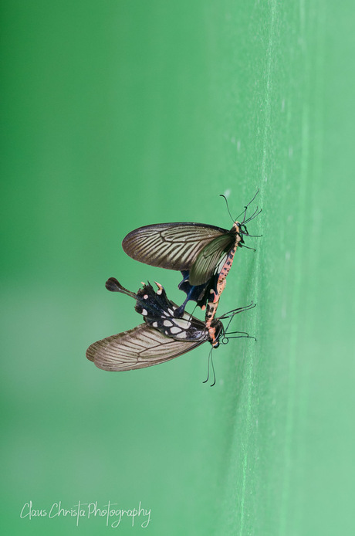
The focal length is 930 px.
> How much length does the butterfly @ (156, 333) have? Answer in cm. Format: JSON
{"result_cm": 8}
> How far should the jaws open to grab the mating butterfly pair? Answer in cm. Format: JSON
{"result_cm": 7}
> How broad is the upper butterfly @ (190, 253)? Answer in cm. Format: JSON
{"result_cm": 5}
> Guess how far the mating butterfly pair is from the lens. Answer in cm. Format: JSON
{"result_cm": 40}
